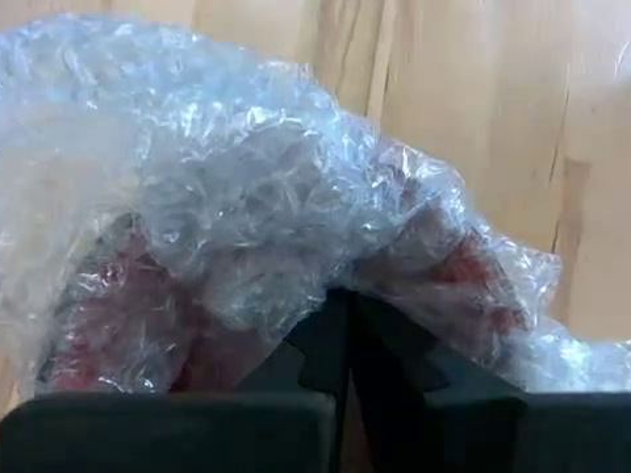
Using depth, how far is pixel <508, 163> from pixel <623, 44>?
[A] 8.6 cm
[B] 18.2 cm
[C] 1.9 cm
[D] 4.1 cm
A
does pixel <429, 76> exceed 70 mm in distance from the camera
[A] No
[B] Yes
B
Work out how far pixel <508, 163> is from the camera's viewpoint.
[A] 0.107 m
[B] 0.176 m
B
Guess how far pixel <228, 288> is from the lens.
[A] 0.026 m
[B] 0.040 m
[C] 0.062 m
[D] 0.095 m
D
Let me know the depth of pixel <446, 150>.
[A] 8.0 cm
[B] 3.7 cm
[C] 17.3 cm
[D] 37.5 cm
C
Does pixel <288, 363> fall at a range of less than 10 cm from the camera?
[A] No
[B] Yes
B
